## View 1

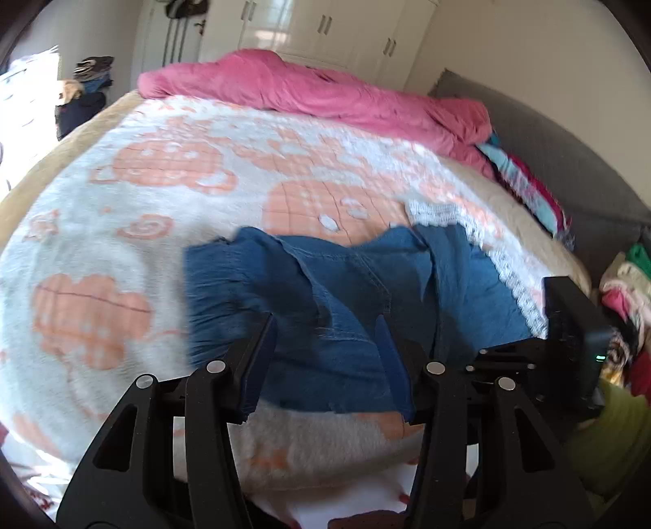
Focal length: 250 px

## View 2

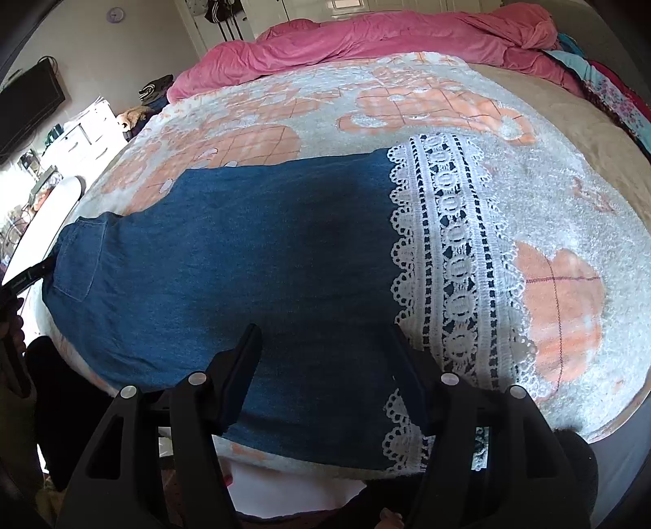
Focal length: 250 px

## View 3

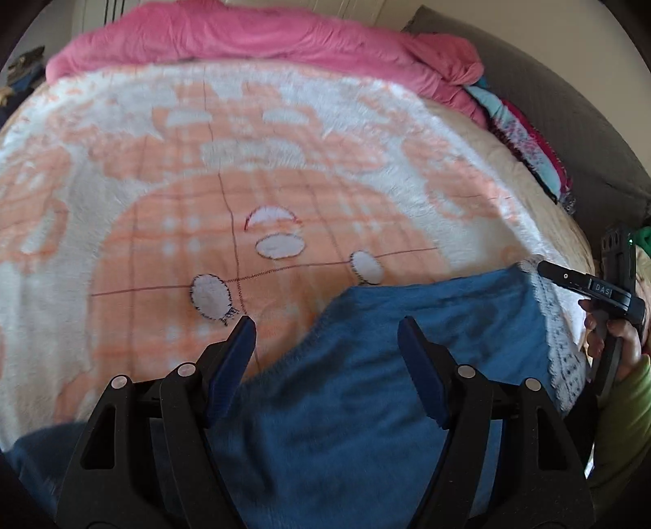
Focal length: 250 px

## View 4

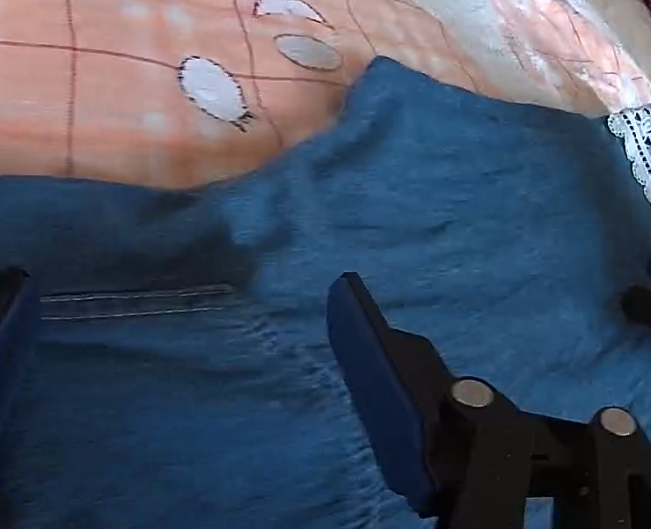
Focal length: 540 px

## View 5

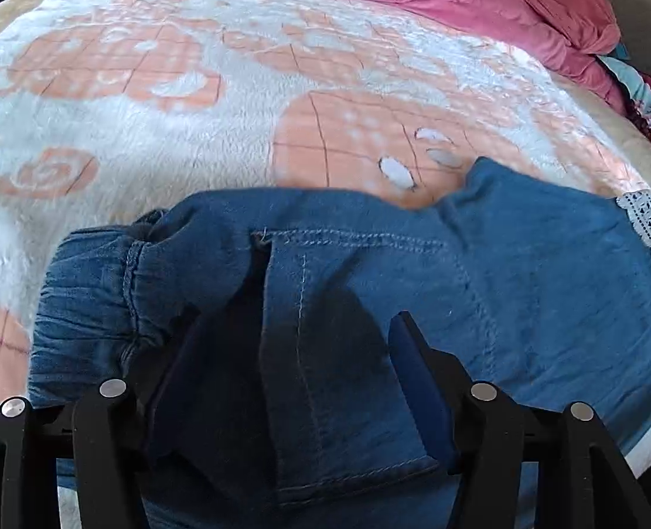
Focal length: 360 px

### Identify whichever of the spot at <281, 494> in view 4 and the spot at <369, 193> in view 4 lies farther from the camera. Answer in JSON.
{"value": "spot at <369, 193> in view 4"}

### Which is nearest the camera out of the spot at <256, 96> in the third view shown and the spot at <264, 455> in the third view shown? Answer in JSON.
{"value": "spot at <264, 455> in the third view shown"}

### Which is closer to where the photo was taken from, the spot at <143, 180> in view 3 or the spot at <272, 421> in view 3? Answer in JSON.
{"value": "spot at <272, 421> in view 3"}

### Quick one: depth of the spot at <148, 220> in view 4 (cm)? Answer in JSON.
{"value_cm": 12.8}

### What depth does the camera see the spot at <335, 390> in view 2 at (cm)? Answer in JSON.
{"value_cm": 10.7}

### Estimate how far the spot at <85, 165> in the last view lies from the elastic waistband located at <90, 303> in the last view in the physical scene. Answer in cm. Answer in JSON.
{"value_cm": 13.0}

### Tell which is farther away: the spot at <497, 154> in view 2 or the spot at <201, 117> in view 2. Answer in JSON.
{"value": "spot at <201, 117> in view 2"}

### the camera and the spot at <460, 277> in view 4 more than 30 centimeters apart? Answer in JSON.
{"value": false}

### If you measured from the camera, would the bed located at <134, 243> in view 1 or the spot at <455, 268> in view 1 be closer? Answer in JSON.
{"value": "bed located at <134, 243> in view 1"}

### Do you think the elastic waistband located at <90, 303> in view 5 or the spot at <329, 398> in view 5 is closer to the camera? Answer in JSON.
{"value": "elastic waistband located at <90, 303> in view 5"}

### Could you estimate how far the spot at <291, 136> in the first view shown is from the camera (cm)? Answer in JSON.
{"value_cm": 53.8}

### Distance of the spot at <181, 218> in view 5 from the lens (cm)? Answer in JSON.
{"value_cm": 12.0}

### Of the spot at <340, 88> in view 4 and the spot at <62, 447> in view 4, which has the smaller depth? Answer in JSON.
{"value": "spot at <62, 447> in view 4"}

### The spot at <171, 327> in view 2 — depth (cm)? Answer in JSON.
{"value_cm": 14.0}

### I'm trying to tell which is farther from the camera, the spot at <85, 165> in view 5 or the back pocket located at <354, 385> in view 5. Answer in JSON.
{"value": "spot at <85, 165> in view 5"}

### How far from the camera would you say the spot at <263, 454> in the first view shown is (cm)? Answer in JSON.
{"value_cm": 13.4}

